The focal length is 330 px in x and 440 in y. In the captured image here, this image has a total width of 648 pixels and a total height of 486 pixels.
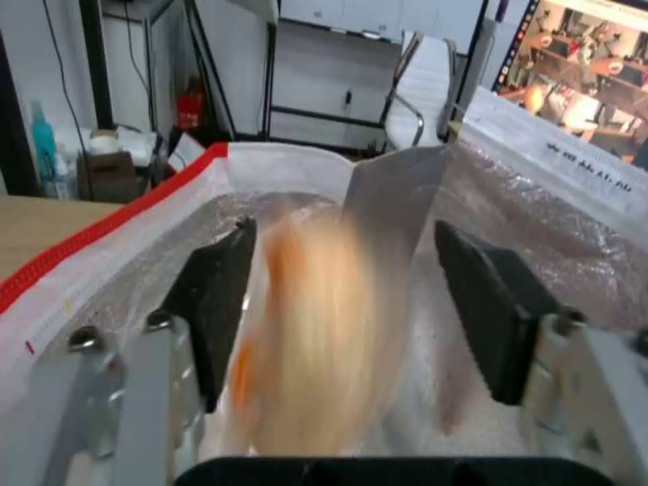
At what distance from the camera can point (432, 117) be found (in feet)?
7.936

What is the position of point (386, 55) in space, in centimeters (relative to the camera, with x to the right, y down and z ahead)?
(51.6, -121.4, 284.7)

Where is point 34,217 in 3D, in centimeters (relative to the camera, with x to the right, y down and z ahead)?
(-51.4, -3.1, 56.8)

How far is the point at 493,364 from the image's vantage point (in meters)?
0.093

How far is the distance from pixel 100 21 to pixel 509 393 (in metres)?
1.388

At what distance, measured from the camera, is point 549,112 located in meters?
1.056

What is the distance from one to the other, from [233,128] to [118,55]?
1210 mm

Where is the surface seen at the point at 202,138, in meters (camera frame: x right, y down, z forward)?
(-0.923, -0.570, 2.413)

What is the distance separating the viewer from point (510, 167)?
0.820ft

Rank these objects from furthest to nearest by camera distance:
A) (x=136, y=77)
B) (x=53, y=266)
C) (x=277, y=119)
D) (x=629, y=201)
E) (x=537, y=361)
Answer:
(x=277, y=119) > (x=136, y=77) > (x=629, y=201) > (x=53, y=266) > (x=537, y=361)

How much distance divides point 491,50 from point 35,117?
316.9cm

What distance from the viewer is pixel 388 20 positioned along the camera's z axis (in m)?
2.580

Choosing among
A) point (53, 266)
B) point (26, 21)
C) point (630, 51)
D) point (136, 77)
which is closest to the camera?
point (53, 266)

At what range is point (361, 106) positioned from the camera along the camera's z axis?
3.004 meters

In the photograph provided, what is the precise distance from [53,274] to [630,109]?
4.351ft

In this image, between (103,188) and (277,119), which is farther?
(277,119)

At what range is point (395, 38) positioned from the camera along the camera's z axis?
104.41 inches

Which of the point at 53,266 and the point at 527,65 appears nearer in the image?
the point at 53,266

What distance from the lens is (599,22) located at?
98.3cm

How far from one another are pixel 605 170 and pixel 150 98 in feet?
5.895

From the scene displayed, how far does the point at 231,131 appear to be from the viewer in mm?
2596

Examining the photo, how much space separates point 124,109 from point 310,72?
1.590m

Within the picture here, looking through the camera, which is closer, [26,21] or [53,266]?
[53,266]
